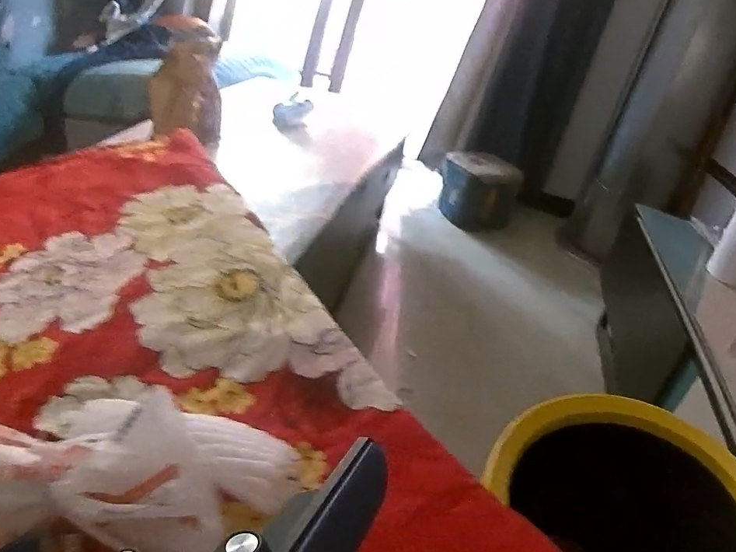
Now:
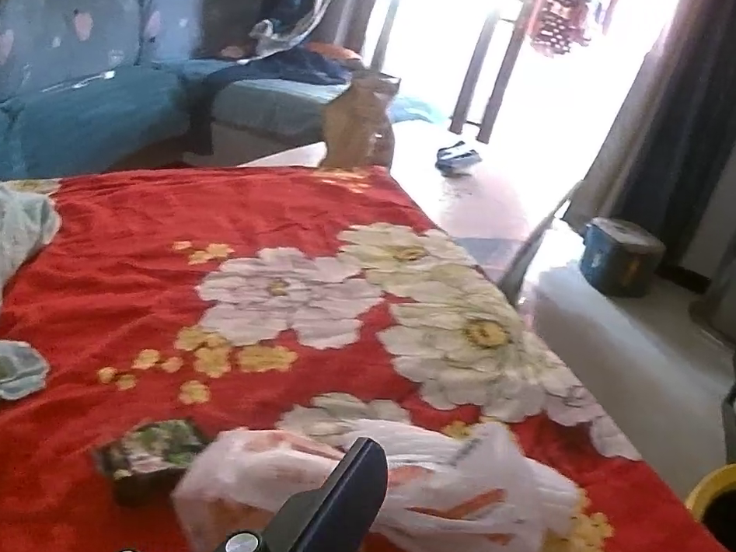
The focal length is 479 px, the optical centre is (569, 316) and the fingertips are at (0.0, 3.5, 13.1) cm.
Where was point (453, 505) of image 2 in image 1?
[129, 487]
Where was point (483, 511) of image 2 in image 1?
[159, 491]
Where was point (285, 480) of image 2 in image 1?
out of view
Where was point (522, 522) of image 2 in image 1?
[194, 500]
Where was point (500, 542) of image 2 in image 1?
[190, 525]
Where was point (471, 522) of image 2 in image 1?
[142, 505]
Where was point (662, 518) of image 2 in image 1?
[417, 481]
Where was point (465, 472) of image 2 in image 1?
[131, 448]
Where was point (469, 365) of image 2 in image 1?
[214, 323]
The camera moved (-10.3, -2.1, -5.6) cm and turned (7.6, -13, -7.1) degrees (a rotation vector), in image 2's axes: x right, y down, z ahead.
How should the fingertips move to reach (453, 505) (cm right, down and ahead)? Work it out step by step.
In image 1: (129, 487)
Lens distortion: too large to triangulate
Depth by eye ≈ 19.7 cm
Right of the camera ≈ -5.2 cm
Down from the camera ≈ 8.4 cm
Offset = (right, down, depth) − fingertips = (-5.2, 8.4, 19.7) − (0.0, 3.5, 13.1) = (-5.2, 4.9, 6.6) cm
Between the fingers? no
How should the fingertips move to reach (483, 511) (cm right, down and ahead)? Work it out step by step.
In image 1: (159, 491)
Lens distortion: too large to triangulate
Depth by eye ≈ 20.3 cm
Right of the camera ≈ -3.9 cm
Down from the camera ≈ 8.8 cm
Offset = (right, down, depth) − fingertips = (-3.9, 8.8, 20.3) − (0.0, 3.5, 13.1) = (-3.9, 5.3, 7.2) cm
Between the fingers? no
